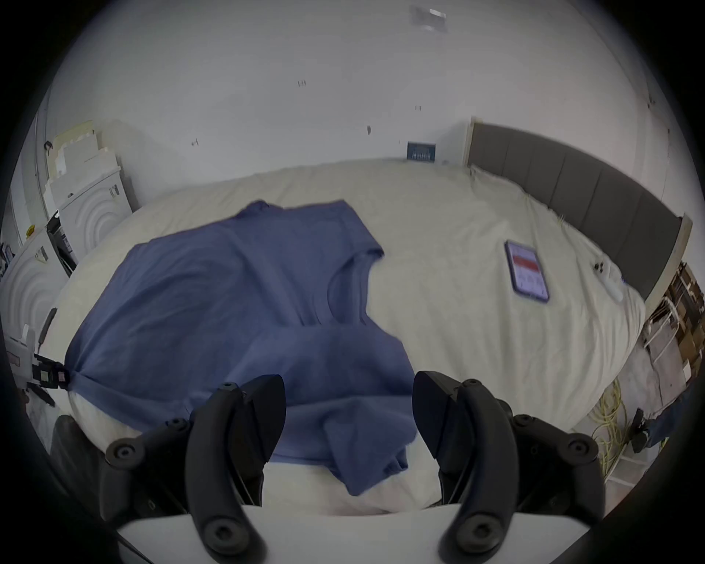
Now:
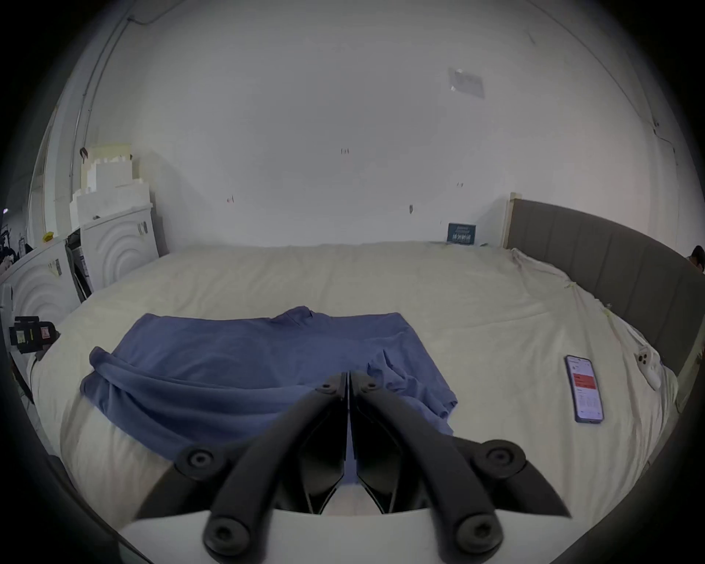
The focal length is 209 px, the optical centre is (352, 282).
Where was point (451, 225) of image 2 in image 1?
[410, 144]
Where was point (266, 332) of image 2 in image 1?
[233, 226]
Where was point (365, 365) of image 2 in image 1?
[310, 235]
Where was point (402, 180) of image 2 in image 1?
[359, 104]
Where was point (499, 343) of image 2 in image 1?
[434, 221]
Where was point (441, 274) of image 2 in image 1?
[390, 179]
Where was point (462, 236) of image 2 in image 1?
[422, 155]
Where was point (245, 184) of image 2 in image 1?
[208, 125]
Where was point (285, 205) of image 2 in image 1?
[247, 137]
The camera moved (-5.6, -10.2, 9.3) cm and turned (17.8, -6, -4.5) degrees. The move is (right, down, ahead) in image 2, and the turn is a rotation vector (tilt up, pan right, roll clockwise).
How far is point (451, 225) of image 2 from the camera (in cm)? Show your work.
Same point in image 1: (410, 144)
Lens distortion: too large to triangulate
Depth ≈ 103.4 cm
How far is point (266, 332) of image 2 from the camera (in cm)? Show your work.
Same point in image 1: (233, 226)
Lens distortion: too large to triangulate
Depth ≈ 36.1 cm
